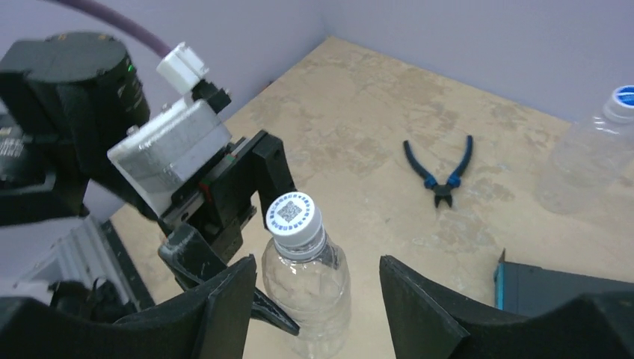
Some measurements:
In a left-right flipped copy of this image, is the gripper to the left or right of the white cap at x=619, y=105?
right
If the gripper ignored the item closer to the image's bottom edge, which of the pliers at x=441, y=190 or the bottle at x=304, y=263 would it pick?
the pliers
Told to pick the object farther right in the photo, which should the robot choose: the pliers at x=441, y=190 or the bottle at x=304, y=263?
the pliers
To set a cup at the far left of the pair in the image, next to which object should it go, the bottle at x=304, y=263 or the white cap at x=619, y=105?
the bottle
